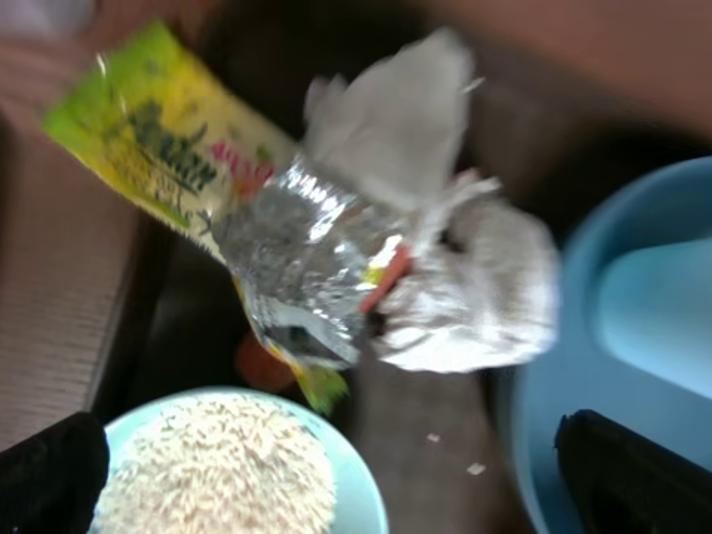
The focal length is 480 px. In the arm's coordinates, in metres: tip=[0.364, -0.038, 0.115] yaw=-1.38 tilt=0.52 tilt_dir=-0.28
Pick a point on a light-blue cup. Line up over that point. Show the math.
Light-blue cup: at (697, 321)
Spot straight below the gripper: (266, 358)
Error right in the picture ≈ 0.152 m
Error up in the picture ≈ 0.016 m
Picture right, in the arm's axes = (cos(yaw), sin(yaw)) = (cos(-1.38), sin(-1.38)) = (0.190, -0.982)
Picture up, in the arm's axes = (-sin(yaw), cos(yaw)) = (0.982, 0.190)
Move = error right · picture right + error up · picture up = 0.152 · (0.190, -0.982) + 0.016 · (0.982, 0.190) = (0.045, -0.146) m
Goal = tip + move = (0.364, -0.038) + (0.045, -0.146) = (0.409, -0.184) m
Length of the move = √(0.045² + (-0.146)²) = 0.153 m
Lined up to begin with (within 0.02 m)? 0.153 ≥ 0.02, so no
